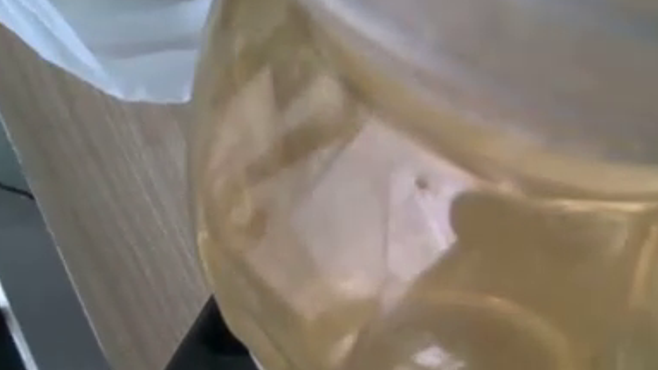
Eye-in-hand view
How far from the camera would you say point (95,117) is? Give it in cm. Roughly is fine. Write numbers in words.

Thirty-five centimetres

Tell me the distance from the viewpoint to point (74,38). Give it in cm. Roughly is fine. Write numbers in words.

Thirty centimetres

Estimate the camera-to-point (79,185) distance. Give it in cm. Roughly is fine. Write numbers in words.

Thirty-four centimetres

